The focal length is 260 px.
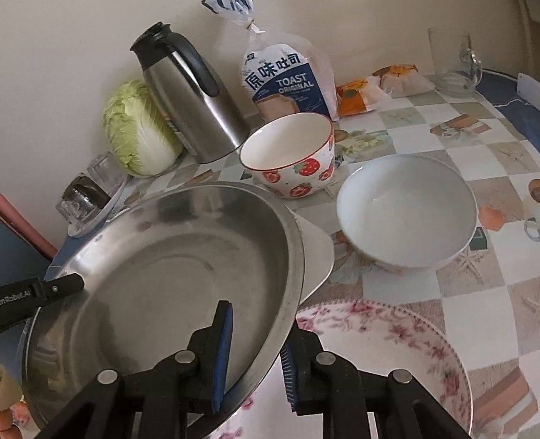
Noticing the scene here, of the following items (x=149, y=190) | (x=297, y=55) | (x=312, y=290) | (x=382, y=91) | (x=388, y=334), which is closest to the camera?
(x=388, y=334)

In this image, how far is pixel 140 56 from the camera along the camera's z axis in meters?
0.334

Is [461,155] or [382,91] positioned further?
[382,91]

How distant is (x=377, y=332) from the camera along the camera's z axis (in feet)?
0.526

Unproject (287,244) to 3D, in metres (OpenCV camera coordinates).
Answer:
(0.009, 0.013, 0.130)

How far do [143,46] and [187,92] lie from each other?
4.72 inches

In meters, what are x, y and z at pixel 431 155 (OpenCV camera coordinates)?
(0.199, -0.082, 0.261)

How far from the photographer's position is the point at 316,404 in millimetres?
60

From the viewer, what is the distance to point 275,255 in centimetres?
15.1

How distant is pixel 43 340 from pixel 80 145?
758mm

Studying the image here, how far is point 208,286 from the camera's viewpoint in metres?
0.171

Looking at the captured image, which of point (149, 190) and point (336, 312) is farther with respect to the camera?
point (149, 190)

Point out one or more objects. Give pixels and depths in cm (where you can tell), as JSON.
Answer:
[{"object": "pink floral plate", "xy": [383, 368], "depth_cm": 14.5}, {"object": "glass mug", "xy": [453, 60]}, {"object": "white square plate", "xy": [318, 255], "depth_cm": 20.7}, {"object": "white round bowl", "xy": [405, 210], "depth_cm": 20.7}, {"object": "strawberry bowl", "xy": [290, 155]}, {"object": "large steel basin", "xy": [179, 295], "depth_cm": 17.4}]

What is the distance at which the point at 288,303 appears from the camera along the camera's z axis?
104mm

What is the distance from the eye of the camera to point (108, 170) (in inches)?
23.45

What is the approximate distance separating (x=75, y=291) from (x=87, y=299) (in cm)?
1.6

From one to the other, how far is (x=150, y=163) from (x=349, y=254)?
0.433 m

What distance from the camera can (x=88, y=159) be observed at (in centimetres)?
68.7
